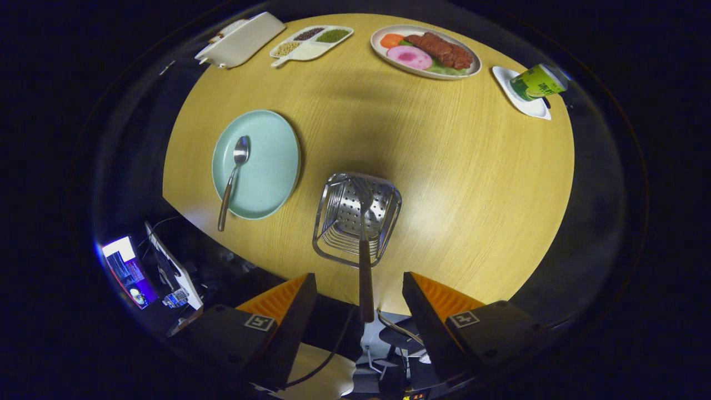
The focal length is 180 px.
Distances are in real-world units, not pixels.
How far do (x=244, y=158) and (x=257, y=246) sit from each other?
0.670ft

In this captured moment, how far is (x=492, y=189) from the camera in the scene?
0.771 ft

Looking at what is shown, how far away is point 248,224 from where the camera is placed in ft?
1.044

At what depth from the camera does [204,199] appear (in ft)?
1.068

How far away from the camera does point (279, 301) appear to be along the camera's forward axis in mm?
92

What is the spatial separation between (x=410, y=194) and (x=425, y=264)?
143mm

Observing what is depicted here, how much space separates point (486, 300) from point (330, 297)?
357mm

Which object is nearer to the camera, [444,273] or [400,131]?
[400,131]

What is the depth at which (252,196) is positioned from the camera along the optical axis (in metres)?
0.292

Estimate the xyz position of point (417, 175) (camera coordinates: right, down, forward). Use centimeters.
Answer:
(8.3, -5.3, 25.0)

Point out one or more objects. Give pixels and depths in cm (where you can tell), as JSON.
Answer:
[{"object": "white rectangular dish", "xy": [241, 39]}, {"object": "green can", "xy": [537, 82]}, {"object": "light teal plate", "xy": [269, 166], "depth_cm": 27.5}, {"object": "wire cutlery holder", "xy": [326, 223]}, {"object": "spoon", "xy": [233, 174], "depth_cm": 27.3}, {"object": "lit screen", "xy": [125, 269]}]

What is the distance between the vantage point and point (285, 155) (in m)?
0.265

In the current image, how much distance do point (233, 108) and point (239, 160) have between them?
0.152 meters

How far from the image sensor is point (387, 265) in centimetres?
29.4

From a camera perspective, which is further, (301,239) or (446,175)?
(301,239)

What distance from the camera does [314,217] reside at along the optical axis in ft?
0.957

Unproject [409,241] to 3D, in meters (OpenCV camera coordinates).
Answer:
(0.078, 0.062, 0.277)

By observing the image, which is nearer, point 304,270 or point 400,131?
point 400,131
